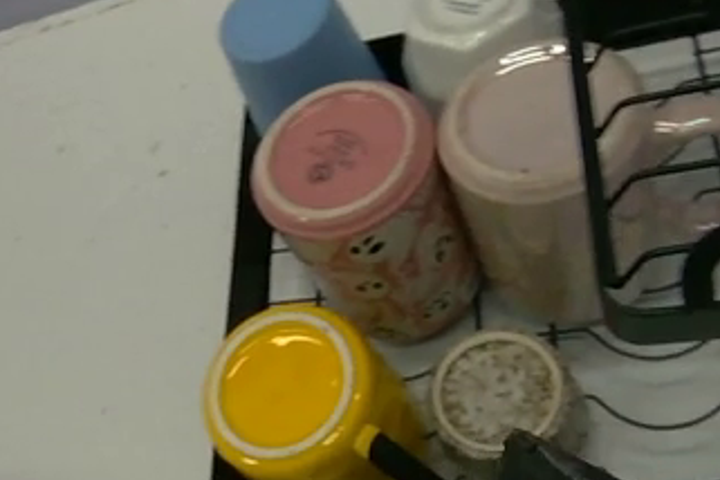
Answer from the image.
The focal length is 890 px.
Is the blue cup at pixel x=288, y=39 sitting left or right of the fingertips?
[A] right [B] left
[A] right
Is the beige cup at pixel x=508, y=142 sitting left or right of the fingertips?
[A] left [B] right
[B] right
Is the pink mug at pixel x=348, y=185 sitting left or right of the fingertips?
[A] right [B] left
[A] right
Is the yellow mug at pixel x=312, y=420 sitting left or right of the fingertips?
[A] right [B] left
[A] right
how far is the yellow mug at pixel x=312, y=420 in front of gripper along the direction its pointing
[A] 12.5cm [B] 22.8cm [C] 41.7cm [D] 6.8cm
[A] 12.5cm
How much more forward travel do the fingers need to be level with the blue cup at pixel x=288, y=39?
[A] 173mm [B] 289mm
[B] 289mm
